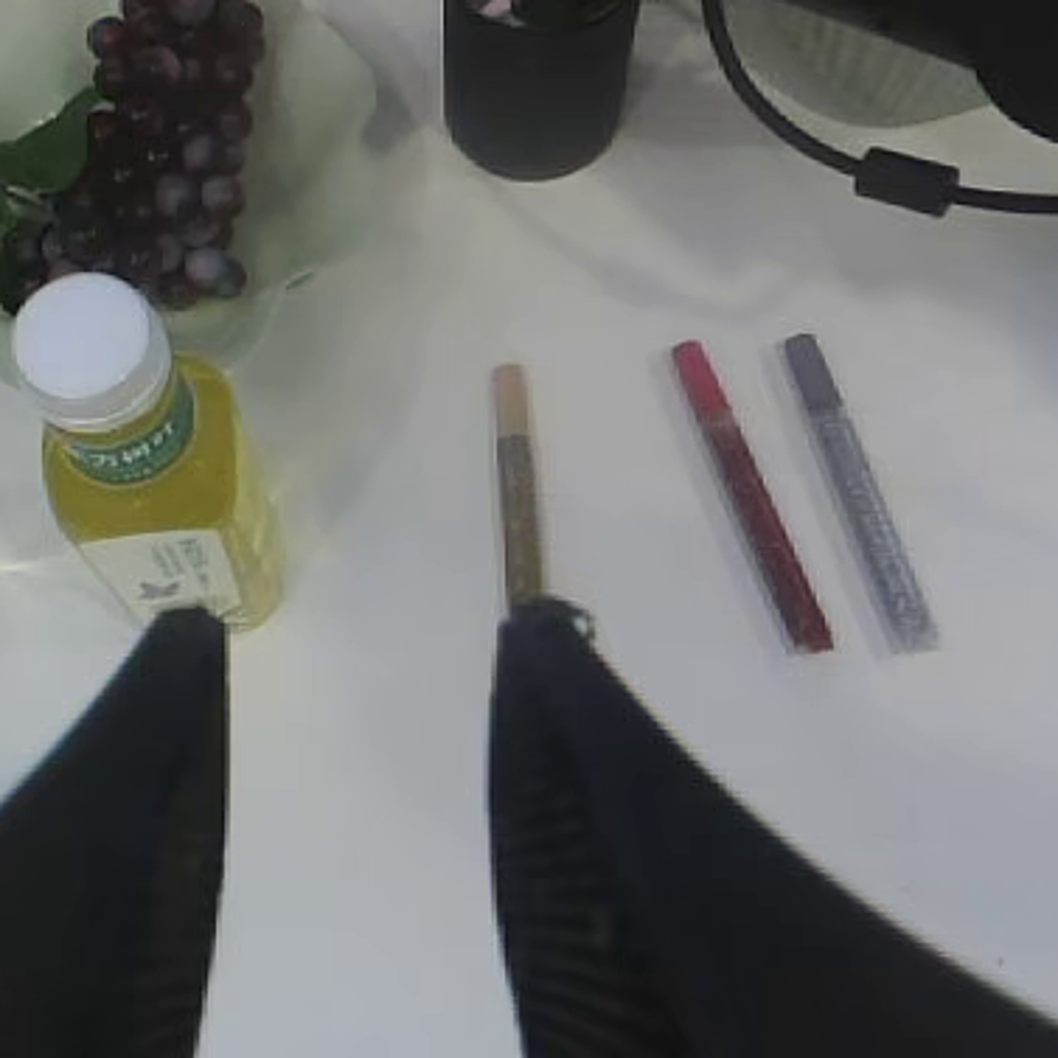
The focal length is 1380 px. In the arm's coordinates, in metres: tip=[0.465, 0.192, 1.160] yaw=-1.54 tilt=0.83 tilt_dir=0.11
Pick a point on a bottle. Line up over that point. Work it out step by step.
Bottle: pixel (152, 481)
Spot straight below the gripper: (429, 948)
Offset right in the image ≈ -0.076 m
Offset up in the image ≈ 0.117 m
Image right, in the arm's axes = (cos(yaw), sin(yaw)) = (cos(-1.54), sin(-1.54)) = (0.031, -1.000)
Image up, in the arm's axes = (-sin(yaw), cos(yaw)) = (1.000, 0.031)
Move = offset right × image right + offset up × image up = -0.076 × (0.031, -1.000) + 0.117 × (1.000, 0.031) = (0.115, 0.080) m
Goal = tip + move = (0.465, 0.192) + (0.115, 0.080) = (0.580, 0.272) m
Distance to move = √(0.115² + 0.080²) = 0.140 m
Lined up already (within 0.02 m)? 0.140 ≥ 0.02, so no
